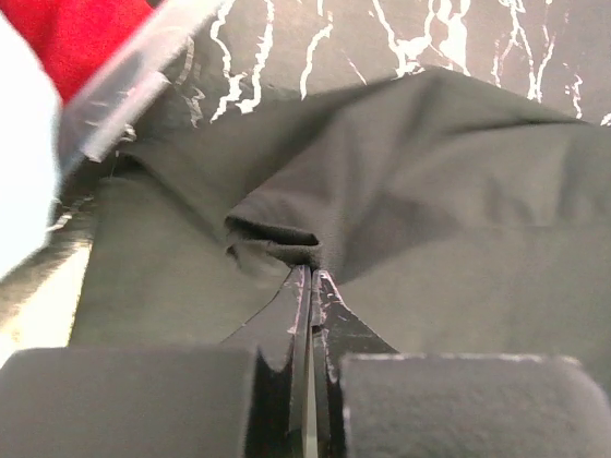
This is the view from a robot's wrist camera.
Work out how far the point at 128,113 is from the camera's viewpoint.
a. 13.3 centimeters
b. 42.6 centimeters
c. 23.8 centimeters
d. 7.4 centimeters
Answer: a
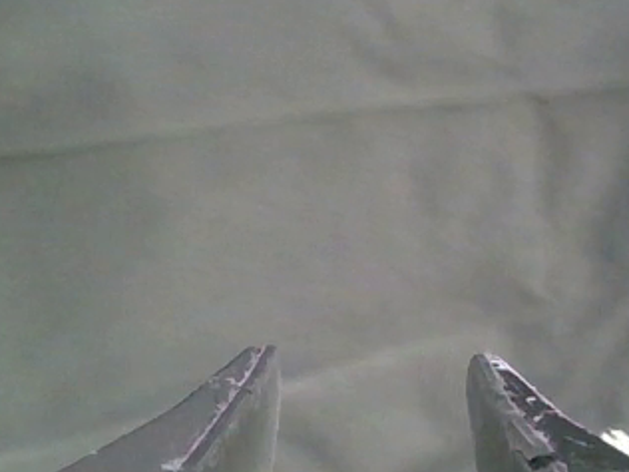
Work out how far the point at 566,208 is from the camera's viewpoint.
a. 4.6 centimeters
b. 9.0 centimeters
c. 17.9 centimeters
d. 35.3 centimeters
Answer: d
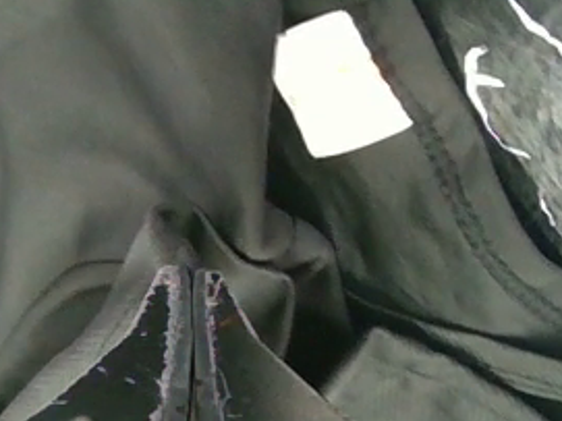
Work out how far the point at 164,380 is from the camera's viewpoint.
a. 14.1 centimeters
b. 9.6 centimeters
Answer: b
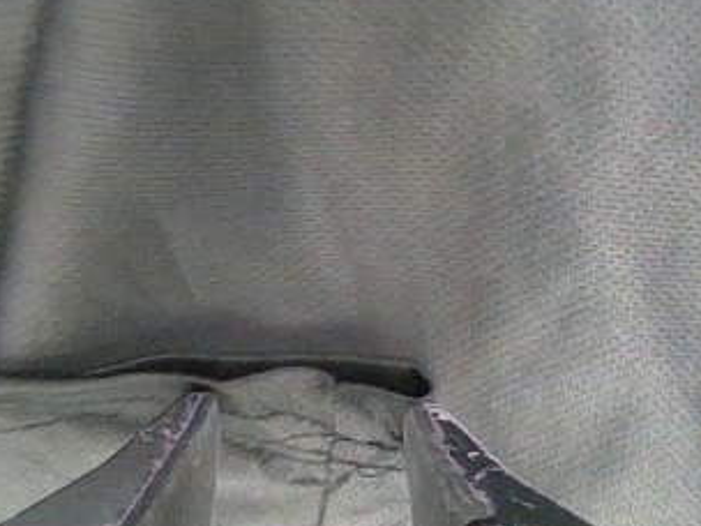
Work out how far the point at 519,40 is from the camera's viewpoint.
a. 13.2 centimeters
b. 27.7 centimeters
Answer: a
